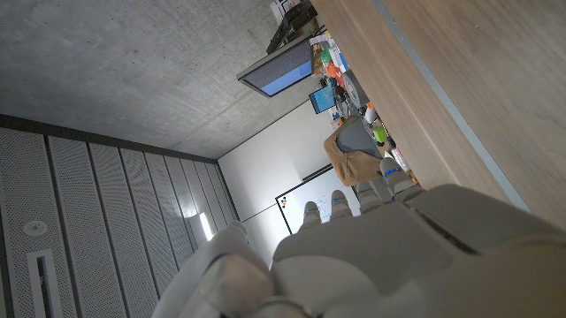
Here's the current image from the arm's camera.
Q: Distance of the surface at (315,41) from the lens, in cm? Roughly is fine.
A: Around 88 centimeters.
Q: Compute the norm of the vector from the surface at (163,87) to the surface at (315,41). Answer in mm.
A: Around 1081 millimeters.
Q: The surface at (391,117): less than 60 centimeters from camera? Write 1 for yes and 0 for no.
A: 1
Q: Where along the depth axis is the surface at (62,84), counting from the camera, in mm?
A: Around 1041 millimeters.
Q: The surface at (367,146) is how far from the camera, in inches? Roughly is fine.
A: Around 61 inches.
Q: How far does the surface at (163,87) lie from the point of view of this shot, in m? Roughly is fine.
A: Around 1.35 meters.
